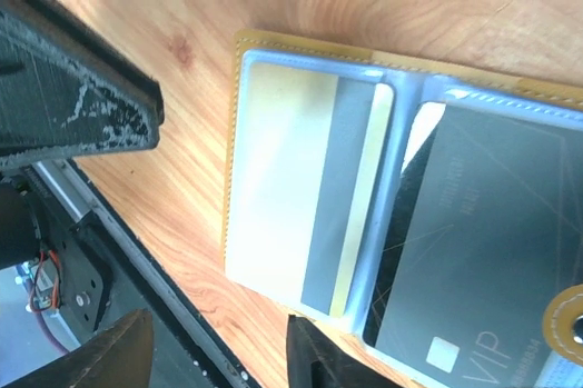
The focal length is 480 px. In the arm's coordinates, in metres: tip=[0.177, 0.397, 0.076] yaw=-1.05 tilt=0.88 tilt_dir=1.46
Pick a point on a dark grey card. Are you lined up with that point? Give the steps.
Dark grey card: pixel (527, 182)
Going straight down, the gripper lands at: (313, 274)
Error right in the image: about 0.065 m
Error up in the image: about 0.045 m
Image right, in the arm's axes = (cos(yaw), sin(yaw)) = (cos(-1.05), sin(-1.05)) = (0.498, -0.867)
Image up, in the arm's axes = (-sin(yaw), cos(yaw)) = (0.867, 0.498)
Move = error right * image right + error up * image up = 0.065 * (0.498, -0.867) + 0.045 * (0.867, 0.498) = (0.071, -0.034) m
Target = tip + move = (0.177, 0.397) + (0.071, -0.034) = (0.248, 0.363) m
Length of the move = sqrt(0.071^2 + (-0.034)^2) = 0.079 m
Lined up (within 0.02 m)? 0.079 >= 0.02, so no
